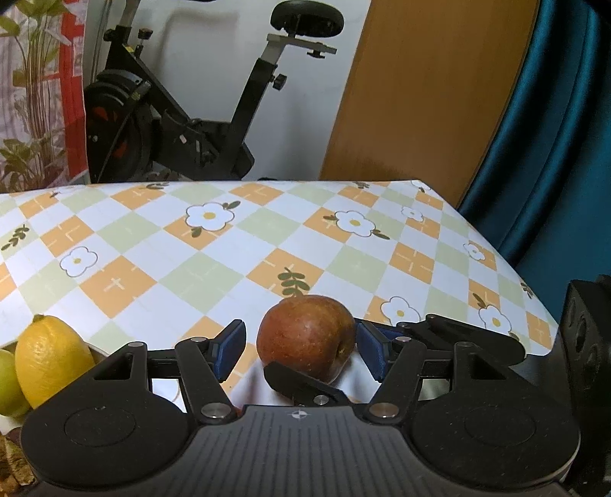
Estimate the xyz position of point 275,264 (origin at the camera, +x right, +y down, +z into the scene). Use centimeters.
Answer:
(-2.5, 0.6, 28.3)

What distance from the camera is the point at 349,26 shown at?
802mm

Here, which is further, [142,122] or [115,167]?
[115,167]

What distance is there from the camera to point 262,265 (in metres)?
0.277

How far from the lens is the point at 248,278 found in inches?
10.28

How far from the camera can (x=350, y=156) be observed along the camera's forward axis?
554 millimetres

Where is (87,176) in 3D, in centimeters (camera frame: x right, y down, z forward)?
(-84.7, -32.7, 86.8)

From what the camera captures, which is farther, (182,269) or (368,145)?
(368,145)

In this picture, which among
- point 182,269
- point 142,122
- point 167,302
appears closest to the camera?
point 167,302

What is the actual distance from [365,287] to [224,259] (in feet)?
0.471

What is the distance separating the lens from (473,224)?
58.6 centimetres

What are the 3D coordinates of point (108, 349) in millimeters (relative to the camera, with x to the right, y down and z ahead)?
(-146, 68, 172)

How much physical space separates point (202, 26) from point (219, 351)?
4.148ft

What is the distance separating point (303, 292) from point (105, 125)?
1.071 metres

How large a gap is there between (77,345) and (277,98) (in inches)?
44.67

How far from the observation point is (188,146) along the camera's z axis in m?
0.879

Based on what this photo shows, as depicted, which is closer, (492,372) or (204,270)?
(492,372)

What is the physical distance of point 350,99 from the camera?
0.477m

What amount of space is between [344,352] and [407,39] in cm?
52.6

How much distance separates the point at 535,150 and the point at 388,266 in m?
0.460

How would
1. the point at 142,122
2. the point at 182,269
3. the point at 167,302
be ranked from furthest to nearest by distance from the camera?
the point at 142,122 → the point at 182,269 → the point at 167,302

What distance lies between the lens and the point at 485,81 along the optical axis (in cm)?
39.0

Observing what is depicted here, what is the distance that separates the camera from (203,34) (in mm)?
847
